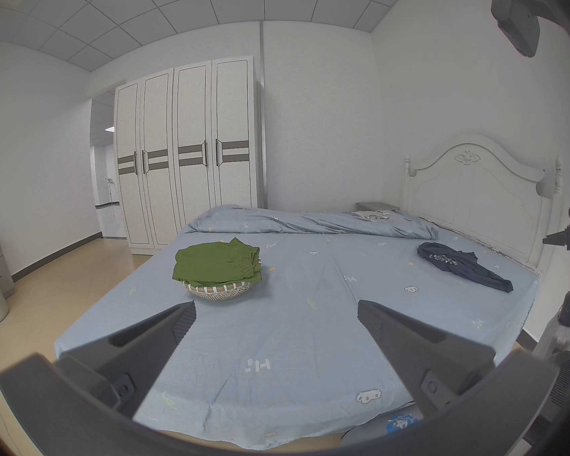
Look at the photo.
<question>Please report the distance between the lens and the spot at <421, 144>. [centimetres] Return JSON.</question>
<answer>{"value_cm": 131.2}</answer>
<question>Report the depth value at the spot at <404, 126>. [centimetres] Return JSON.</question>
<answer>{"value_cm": 149.9}</answer>
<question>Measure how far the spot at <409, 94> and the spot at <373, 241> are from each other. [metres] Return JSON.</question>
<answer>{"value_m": 1.662}</answer>
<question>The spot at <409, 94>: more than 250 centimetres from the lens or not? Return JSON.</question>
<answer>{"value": false}</answer>
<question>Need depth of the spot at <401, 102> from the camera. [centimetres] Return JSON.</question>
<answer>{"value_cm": 143.9}</answer>
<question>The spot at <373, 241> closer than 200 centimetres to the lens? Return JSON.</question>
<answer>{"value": true}</answer>
